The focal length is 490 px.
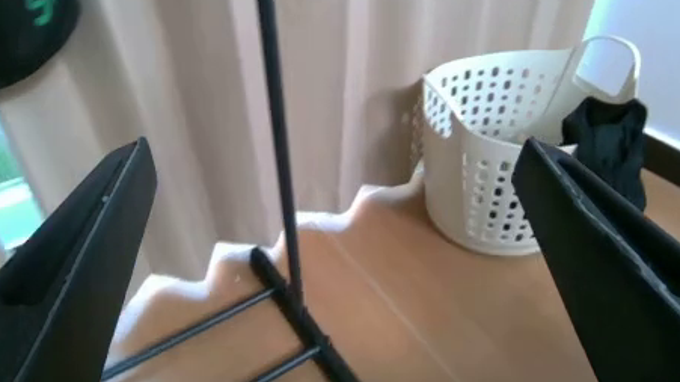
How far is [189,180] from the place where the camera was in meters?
0.934

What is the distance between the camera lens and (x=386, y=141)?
1.178 metres

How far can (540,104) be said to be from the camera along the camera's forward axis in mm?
1217

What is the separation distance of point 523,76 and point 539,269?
44.8cm

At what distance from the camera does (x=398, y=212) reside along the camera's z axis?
124.4 centimetres

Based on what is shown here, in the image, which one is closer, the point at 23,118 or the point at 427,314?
the point at 23,118

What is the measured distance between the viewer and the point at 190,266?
1012mm

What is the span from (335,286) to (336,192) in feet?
0.702

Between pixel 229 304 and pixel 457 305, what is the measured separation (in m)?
0.468

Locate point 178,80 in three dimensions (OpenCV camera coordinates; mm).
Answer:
(-277, -190, 828)

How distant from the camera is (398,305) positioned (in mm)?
1032

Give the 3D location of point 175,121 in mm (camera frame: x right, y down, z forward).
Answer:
(-290, -123, 851)

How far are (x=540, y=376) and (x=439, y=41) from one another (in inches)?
27.36

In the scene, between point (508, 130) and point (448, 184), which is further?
point (508, 130)

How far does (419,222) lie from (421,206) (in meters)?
0.058

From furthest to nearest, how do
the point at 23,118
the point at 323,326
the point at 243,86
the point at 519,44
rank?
the point at 519,44
the point at 323,326
the point at 243,86
the point at 23,118

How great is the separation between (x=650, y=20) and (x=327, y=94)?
2.682 feet

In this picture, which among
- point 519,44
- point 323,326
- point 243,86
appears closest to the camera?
point 243,86

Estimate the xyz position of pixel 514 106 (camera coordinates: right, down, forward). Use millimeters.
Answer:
(424, -208, 1241)

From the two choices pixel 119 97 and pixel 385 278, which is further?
pixel 385 278

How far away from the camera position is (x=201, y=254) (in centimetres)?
103.0

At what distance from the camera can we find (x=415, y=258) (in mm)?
1128

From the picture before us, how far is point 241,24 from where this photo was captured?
0.782 m
